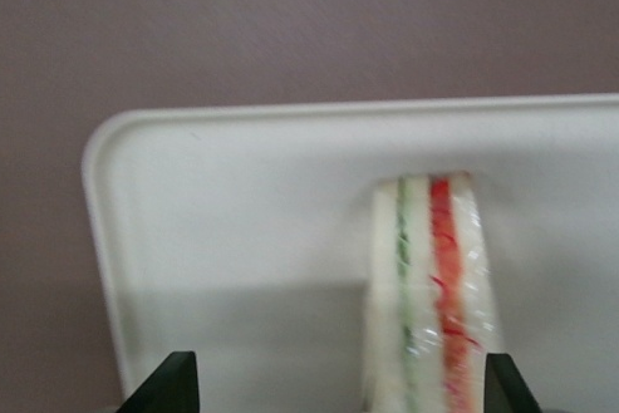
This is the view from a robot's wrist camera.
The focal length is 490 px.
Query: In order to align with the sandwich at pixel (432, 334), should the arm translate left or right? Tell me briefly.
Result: From what I can see, right.
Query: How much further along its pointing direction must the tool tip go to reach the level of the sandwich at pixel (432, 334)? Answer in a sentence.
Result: That'd be 0.035m.
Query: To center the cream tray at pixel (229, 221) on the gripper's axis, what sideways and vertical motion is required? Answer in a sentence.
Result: Move the gripper 0.067m to the left and 0.027m up.
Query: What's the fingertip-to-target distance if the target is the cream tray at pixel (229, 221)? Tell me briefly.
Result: 0.122m, roughly.
